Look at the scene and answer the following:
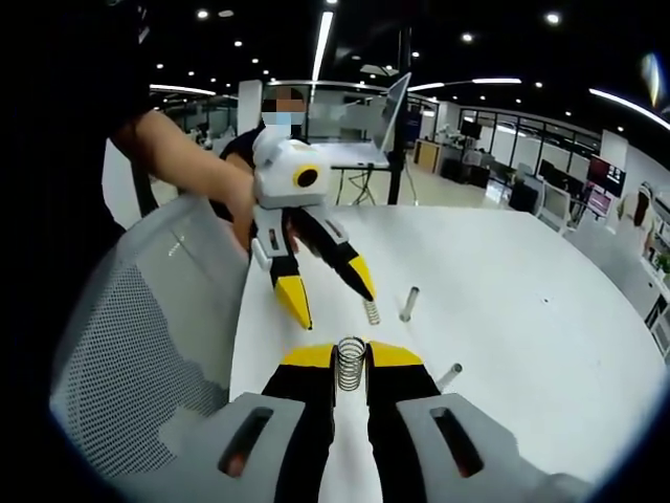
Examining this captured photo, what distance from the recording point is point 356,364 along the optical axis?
0.376ft

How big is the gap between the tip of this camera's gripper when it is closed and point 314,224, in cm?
14.6

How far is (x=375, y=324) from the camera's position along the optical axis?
29.3 centimetres

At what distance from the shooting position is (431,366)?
0.235 metres

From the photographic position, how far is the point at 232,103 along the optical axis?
4.263m

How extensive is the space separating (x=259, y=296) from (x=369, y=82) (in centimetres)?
614.1

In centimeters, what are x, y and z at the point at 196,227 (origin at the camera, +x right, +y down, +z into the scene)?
(-21.9, -2.8, 27.5)

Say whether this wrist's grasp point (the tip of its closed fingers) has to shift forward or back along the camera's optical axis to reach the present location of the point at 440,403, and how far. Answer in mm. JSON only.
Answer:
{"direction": "back", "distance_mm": 75}

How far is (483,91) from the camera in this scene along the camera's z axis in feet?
12.711

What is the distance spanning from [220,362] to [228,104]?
618.3 cm

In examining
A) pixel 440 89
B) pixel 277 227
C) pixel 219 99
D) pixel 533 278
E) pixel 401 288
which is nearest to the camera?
pixel 277 227

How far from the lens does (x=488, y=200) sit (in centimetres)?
362.0

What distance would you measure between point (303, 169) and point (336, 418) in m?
0.253

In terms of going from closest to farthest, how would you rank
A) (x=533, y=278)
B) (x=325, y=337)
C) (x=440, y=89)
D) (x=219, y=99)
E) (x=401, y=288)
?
(x=325, y=337) → (x=401, y=288) → (x=533, y=278) → (x=219, y=99) → (x=440, y=89)

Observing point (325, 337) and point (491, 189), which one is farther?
point (491, 189)

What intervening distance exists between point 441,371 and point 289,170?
287 millimetres

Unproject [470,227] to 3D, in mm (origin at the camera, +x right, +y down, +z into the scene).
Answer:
(387, -57, 600)

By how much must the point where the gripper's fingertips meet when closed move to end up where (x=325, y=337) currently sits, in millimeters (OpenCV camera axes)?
(-29, 57, 144)

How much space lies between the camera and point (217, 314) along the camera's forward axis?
0.263 metres

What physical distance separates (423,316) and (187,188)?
388 mm

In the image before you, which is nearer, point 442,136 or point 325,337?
point 325,337

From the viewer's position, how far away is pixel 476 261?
0.447m

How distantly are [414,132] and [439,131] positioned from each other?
0.721 meters

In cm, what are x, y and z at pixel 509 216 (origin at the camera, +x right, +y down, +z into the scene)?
(70.9, -13.0, 75.4)

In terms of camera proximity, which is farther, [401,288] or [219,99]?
[219,99]

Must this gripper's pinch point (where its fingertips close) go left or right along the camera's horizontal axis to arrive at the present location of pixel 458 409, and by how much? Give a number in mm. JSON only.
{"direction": "right", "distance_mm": 30}

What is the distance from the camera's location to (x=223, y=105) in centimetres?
420.1
